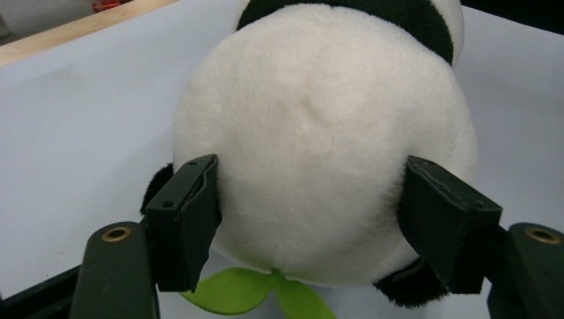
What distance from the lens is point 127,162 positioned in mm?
195

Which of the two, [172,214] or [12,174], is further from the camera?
[12,174]

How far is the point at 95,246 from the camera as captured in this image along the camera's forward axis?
2.39 inches

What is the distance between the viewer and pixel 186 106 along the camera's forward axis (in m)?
0.113

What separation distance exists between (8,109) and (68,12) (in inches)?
72.40

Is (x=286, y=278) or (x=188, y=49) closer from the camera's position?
(x=286, y=278)

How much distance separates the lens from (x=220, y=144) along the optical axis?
0.102m

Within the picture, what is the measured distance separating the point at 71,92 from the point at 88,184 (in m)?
0.101

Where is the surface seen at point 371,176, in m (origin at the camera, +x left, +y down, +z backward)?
(-0.029, 0.005, -0.092)

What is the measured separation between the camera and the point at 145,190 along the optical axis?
183 mm

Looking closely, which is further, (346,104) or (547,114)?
(547,114)

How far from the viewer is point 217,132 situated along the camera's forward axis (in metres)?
0.103

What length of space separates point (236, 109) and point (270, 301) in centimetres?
10.1

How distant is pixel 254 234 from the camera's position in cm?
10.3

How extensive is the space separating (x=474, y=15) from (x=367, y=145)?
1.468ft

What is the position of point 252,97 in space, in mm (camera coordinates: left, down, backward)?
(12, -24, -112)

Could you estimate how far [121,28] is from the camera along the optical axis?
30.4 cm

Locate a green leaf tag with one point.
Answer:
[249,294]
